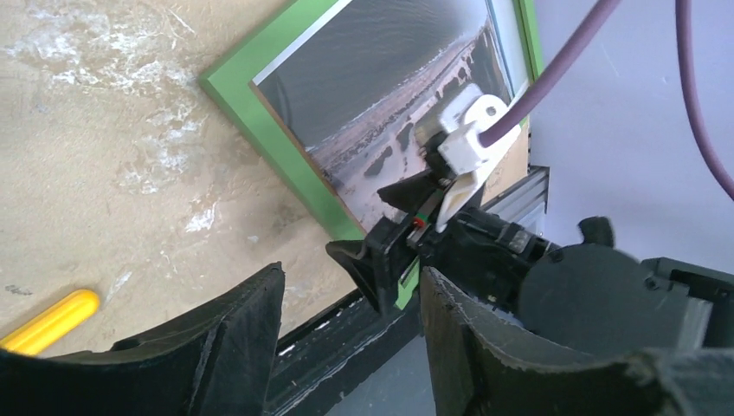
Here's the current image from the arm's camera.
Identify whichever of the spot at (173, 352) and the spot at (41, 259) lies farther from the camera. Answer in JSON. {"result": "spot at (41, 259)"}
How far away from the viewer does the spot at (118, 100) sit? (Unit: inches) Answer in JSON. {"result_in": 9.2}
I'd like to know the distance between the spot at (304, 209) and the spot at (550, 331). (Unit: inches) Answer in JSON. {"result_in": 9.3}
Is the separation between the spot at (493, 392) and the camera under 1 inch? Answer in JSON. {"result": false}
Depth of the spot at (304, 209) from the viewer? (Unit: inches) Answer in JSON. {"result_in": 13.8}
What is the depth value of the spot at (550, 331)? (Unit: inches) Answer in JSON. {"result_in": 6.9}
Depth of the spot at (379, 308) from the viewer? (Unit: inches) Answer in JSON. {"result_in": 11.6}
